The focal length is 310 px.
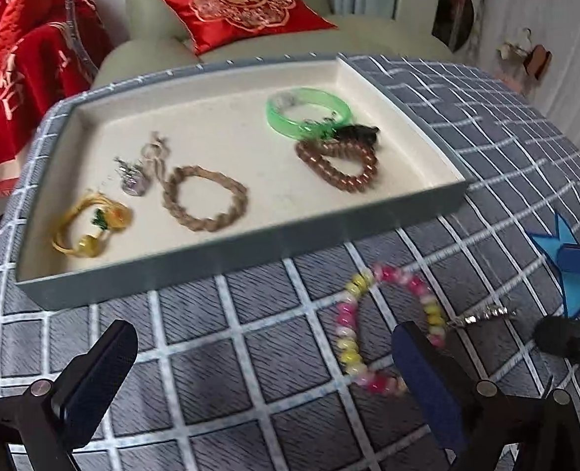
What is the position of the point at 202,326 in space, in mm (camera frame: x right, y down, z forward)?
(-44, 47, 147)

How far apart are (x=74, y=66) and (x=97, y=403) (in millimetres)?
790

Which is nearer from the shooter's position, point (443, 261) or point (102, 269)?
point (102, 269)

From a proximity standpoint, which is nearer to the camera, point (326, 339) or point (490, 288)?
point (326, 339)

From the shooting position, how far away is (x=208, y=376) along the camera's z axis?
13.2 centimetres

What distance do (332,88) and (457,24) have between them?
151.6 centimetres

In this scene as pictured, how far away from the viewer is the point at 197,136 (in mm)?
240

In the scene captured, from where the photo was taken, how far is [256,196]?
0.658 ft

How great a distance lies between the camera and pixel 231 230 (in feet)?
0.596

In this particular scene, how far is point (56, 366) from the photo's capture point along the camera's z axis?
0.122m

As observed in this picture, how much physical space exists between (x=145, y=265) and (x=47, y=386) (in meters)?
0.085

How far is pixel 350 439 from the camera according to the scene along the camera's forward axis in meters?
0.118

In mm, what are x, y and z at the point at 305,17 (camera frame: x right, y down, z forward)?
(58, -634, 729)

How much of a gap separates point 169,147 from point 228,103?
3.26 inches

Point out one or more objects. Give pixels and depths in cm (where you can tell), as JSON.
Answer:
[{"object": "silver pendant", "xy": [132, 179], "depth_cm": 19.5}, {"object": "braided bracelet", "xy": [206, 199]}, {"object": "green bangle", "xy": [308, 114]}, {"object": "brown bead bracelet", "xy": [337, 166]}, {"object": "red cushion", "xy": [246, 8], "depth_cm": 67.5}, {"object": "yellow cord bracelet", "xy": [92, 226]}]

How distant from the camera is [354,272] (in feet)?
0.566

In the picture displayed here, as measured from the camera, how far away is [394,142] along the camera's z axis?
0.827ft

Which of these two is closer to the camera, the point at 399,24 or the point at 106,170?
the point at 106,170
